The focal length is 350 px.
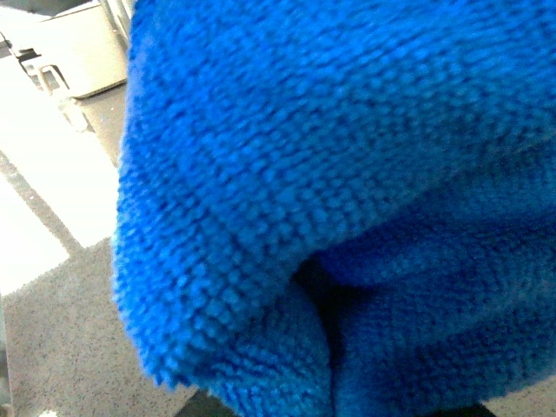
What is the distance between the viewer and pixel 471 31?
0.049m

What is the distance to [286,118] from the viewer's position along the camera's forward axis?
0.165 ft

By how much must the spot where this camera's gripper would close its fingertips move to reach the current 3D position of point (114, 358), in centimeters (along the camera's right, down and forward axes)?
(-21.6, 16.2, 33.4)

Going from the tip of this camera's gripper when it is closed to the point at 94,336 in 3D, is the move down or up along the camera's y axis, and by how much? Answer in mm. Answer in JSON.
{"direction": "down", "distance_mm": 147}

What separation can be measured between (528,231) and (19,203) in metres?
1.030

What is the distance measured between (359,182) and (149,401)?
42.0 cm

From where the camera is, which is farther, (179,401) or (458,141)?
(179,401)

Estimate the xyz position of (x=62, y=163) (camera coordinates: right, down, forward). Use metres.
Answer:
(-0.618, -0.140, 0.981)

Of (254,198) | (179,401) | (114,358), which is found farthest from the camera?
(114,358)

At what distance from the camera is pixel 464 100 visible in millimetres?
50

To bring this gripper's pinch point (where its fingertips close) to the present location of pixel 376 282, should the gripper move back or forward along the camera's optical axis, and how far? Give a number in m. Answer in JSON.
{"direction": "back", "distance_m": 0.034}

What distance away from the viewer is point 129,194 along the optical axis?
0.054 m

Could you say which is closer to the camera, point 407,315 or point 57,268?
point 407,315

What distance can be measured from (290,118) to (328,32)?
0.014 meters

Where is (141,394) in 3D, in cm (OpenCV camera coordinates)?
(-15.5, 20.6, 38.8)

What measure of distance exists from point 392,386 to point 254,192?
0.042 metres

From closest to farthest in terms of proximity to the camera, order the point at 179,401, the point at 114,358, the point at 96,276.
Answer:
the point at 179,401
the point at 114,358
the point at 96,276

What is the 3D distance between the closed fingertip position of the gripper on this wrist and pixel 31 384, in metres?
0.495

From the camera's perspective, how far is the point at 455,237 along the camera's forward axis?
2.49 inches

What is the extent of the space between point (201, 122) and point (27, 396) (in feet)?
1.718

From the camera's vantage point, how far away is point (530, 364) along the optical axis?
64 mm

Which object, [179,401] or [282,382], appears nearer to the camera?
[282,382]

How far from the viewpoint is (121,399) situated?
390mm

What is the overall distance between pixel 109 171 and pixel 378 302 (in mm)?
935

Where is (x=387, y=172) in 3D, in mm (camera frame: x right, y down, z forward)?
(17, -6, 54)

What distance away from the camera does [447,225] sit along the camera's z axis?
0.064 m

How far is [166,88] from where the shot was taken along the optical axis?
5.3cm
